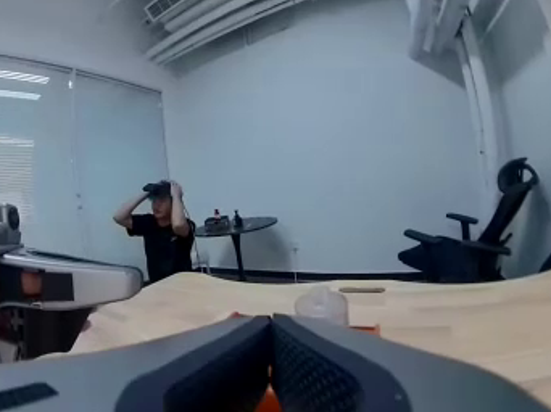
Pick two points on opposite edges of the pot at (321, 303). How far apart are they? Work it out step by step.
Real span ~ 6.5 cm
Edge pixels: (296, 299), (349, 308)
Span in pixels = sqrt((349 - 296)**2 + (308 - 299)**2) = 54 px
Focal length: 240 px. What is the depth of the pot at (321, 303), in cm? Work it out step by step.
Depth = focal length * real span / span in pixels = 240 * 6.5 / 54 = 28.9 cm
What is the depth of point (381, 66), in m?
1.837
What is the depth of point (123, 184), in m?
2.183
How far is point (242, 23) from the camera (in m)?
2.079
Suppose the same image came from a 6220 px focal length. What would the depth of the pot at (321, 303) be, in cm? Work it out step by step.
Depth = focal length * real span / span in pixels = 6220 * 6.5 / 54 = 748.7 cm
